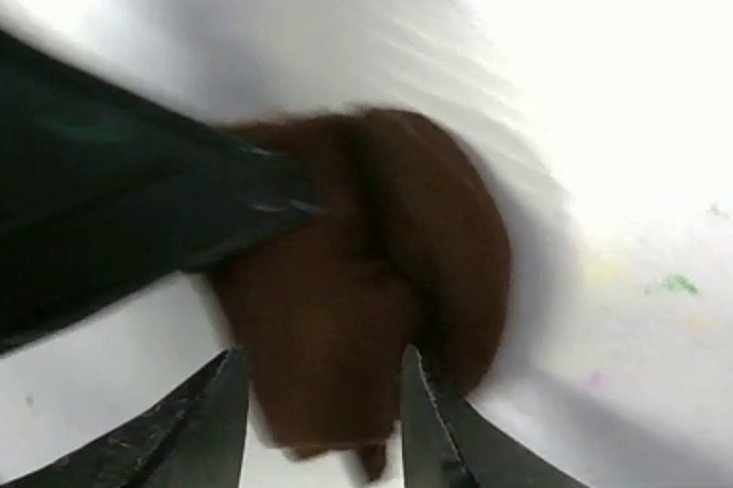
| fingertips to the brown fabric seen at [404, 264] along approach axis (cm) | 3.5 |
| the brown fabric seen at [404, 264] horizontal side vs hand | right |
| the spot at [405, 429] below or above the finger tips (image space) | below |
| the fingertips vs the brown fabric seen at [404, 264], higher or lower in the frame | lower |
